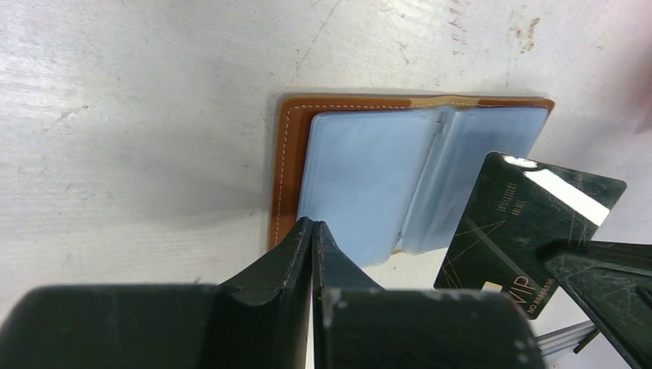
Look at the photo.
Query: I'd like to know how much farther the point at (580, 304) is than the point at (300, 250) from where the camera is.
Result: ~5.0 cm
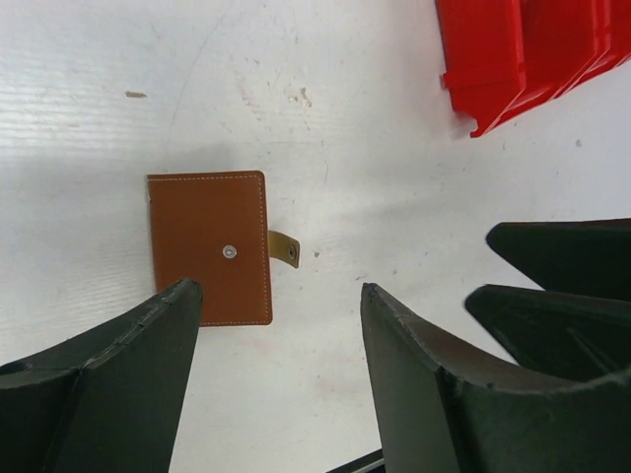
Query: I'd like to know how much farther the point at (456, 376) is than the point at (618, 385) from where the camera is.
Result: ~3.3 cm
